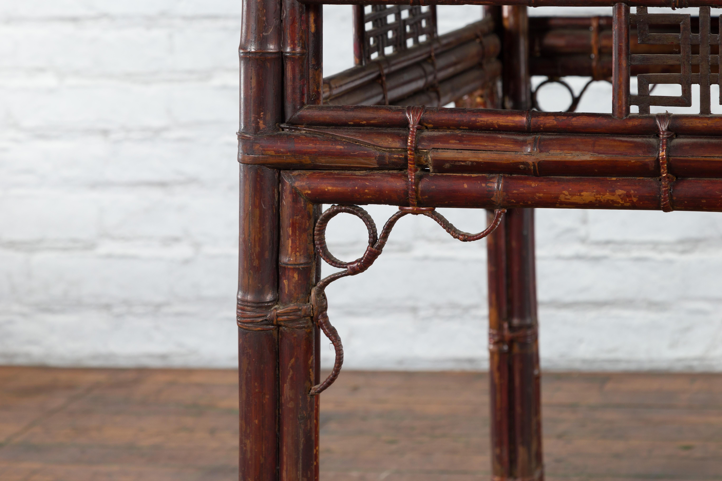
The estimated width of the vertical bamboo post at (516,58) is 0.03 meters.
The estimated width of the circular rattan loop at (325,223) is 0.06 meters.
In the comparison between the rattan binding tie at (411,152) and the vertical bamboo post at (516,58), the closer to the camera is the rattan binding tie.
